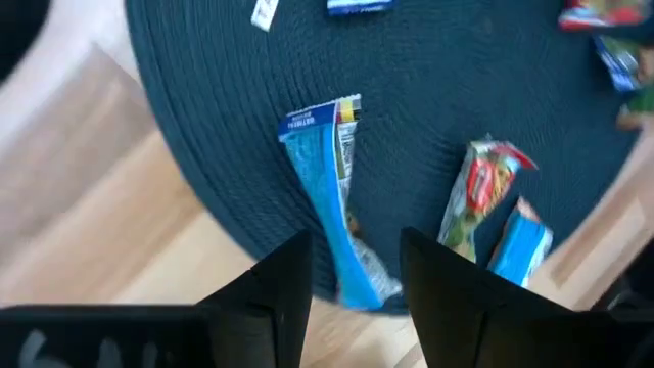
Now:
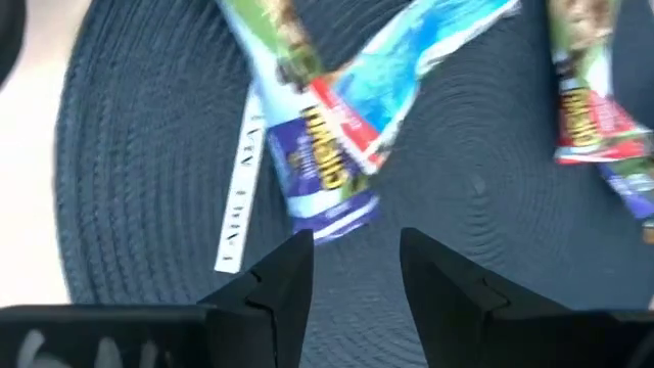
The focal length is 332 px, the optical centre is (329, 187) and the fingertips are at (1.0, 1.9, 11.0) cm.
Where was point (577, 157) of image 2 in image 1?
[580, 18]
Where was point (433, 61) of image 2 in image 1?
out of view
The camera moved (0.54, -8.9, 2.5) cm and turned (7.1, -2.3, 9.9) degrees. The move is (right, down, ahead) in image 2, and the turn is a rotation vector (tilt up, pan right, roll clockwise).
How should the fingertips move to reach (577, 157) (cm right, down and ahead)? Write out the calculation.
Same point in image 1: (580, 18)
Lens distortion: small
Without the rotation = (580, 18) rotated by (-7.1, 2.3, -9.9) degrees = (557, 23)
Shift in y = 23 - 157 = -134 px
Pixels from centre = 23 - 187 = -164 px
Depth = (focal length * move down - pixels from centre * move ahead) / shift = (332 * (-8.9) - (-164) * 2.5) / (-134) = (-2954.8 - (-410)) / (-134) = -2544.8 / (-134) = 19.0 cm
Right of the camera: about 14.4 cm
Down from the camera: about -1.7 cm
From the fingertips = (right, down, depth) - fingertips = (14.4, -1.7, 19.0) - (1.0, 1.9, 11.0) = (13.4, -3.6, 8.0) cm
Between the fingers? no
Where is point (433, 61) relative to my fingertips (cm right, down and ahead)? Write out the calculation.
Same point in image 1: out of view, so can't triangulate
Depth by eye: about 14.7 cm
Right of the camera = (x - centre x) * depth / focal length = (433 - 329) * 14.7 / 332 = 4.6 cm
Down from the camera = (y - centre y) * depth / focal length = (61 - 187) * 14.7 / 332 = -5.6 cm
From the fingertips = (right, down, depth) - fingertips = (4.6, -5.6, 14.7) - (1.0, 1.9, 11.0) = (3.6, -7.5, 3.7) cm
Between the fingers? no
